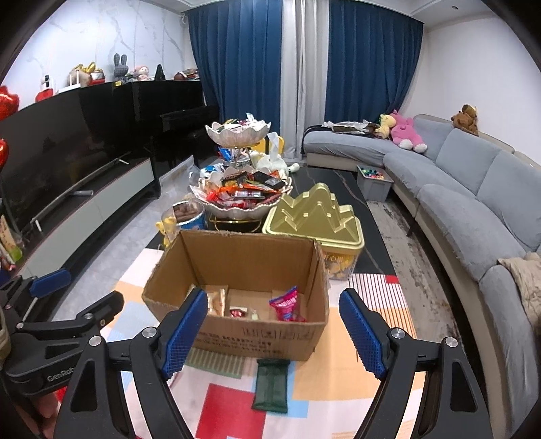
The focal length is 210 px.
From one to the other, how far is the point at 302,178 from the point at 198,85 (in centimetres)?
232.5

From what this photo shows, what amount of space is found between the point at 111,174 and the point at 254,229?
1.413 m

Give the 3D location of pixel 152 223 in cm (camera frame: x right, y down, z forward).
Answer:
(-89.2, -6.4, 135.4)

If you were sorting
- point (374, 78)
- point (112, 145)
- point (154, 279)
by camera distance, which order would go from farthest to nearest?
point (374, 78) > point (112, 145) > point (154, 279)

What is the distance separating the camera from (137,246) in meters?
1.138

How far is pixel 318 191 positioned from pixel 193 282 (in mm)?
300

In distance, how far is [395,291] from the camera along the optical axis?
0.407 metres

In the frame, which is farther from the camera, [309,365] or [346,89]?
[346,89]

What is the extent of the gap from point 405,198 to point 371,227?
927 millimetres

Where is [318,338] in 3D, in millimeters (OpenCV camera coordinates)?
(55, 130, 229)

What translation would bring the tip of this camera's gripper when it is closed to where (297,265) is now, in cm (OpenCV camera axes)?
(4.0, 2.0, 22.3)

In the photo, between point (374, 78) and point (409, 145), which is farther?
point (374, 78)

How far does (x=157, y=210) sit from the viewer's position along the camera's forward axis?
150.1 centimetres

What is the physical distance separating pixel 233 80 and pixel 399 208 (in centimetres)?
231.9

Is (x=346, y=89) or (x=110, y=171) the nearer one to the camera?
(x=110, y=171)

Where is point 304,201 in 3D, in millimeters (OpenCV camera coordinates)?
(60, -61, 399)

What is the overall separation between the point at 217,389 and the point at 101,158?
1.783 m

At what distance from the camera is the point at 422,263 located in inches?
39.60

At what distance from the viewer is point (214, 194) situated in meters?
0.526

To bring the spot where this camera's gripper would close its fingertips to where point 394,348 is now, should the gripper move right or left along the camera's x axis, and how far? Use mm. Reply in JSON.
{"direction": "right", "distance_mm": 50}

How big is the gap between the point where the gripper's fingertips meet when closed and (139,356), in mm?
90

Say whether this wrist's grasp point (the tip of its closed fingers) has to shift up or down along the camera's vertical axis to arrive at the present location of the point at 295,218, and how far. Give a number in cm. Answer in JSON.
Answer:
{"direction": "up", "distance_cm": 6.3}

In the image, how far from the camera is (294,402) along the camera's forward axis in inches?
9.34

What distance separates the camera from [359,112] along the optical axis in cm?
213.8

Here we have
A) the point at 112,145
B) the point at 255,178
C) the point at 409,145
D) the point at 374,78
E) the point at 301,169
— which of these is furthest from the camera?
the point at 374,78

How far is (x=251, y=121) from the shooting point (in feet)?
2.013

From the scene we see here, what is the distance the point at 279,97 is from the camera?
6.917 ft
